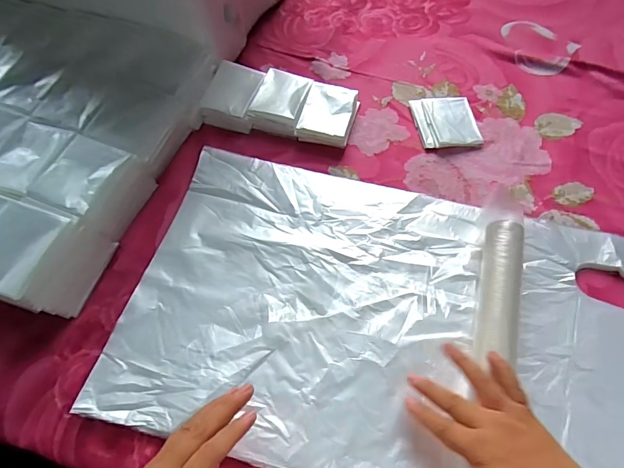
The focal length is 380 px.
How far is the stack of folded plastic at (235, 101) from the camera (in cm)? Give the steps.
Endpoints: (239, 64), (222, 128)
Actual size ≈ 9.0 cm
Apparent size = √((239 - 222)² + (128 - 64)²) = 66 px
Distance = focal length · actual size / apparent size = 380 · 9.0 / 66 = 51.8 cm
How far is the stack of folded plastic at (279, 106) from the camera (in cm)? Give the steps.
Endpoints: (286, 71), (267, 132)
Actual size ≈ 8.6 cm
Apparent size = √((286 - 267)² + (132 - 71)²) = 64 px
Distance = focal length · actual size / apparent size = 380 · 8.6 / 64 = 51.1 cm
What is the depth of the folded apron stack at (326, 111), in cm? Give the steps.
Endpoints: (334, 85), (320, 144)
Actual size ≈ 8.0 cm
Apparent size = √((334 - 320)² + (144 - 85)²) = 61 px
Distance = focal length · actual size / apparent size = 380 · 8.0 / 61 = 49.8 cm
